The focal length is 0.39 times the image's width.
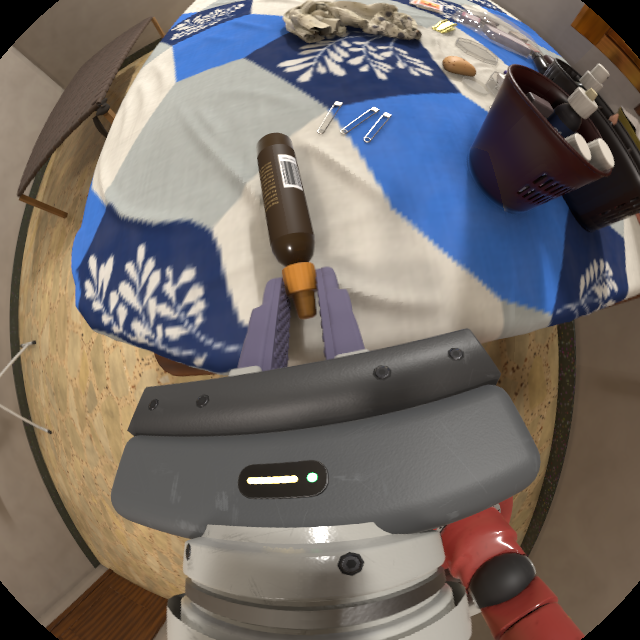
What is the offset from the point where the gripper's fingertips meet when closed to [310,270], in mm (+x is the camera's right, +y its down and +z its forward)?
(5, -8, -12)

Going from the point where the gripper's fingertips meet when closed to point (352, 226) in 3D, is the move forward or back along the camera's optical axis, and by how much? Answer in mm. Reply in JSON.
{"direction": "forward", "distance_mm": 29}

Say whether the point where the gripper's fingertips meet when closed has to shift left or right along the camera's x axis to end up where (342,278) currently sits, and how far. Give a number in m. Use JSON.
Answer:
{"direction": "right", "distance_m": 0.027}

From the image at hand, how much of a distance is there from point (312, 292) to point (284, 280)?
18 mm

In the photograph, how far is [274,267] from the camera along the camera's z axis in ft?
0.600

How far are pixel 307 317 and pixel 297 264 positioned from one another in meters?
0.030

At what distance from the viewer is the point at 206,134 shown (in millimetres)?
192

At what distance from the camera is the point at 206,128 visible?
0.631ft

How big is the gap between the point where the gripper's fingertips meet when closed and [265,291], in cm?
2.6

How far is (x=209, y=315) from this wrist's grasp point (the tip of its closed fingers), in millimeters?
87

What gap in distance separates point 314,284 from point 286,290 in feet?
0.054

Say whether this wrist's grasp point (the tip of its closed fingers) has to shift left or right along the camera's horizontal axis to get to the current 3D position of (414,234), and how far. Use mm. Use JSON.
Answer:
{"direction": "right", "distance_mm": 84}

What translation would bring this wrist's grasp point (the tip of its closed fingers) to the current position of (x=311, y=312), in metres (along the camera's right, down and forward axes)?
(0.006, 0.016, -0.011)

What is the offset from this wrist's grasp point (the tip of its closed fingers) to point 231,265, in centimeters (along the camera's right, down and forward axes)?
(-5.9, -2.3, 3.4)

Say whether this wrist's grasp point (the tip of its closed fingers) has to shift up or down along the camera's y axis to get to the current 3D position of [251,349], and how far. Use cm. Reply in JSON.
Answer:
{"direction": "down", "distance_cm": 3.2}

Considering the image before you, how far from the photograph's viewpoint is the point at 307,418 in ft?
0.177

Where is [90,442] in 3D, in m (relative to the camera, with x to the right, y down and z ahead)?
(-1.246, 0.665, 0.819)

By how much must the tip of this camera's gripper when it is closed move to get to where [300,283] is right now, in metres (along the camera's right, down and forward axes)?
(0.000, 0.000, -0.015)

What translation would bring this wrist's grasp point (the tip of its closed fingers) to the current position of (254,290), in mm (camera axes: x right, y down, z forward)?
(-39, -2, 33)

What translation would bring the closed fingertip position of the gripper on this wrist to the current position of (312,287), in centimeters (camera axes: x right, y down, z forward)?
(0.6, 0.2, -1.3)
